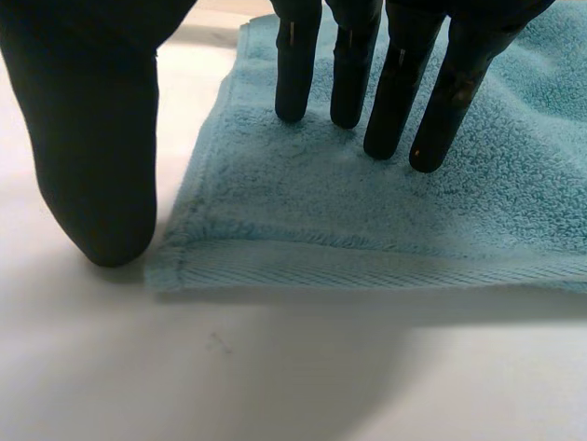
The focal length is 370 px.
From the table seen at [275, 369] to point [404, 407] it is 5.4cm.
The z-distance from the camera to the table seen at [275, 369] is 15.5cm.
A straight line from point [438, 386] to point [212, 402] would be 9.3cm long.
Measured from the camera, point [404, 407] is 14.8cm away.
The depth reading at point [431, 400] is 15.0cm.
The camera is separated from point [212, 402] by 14.5cm.
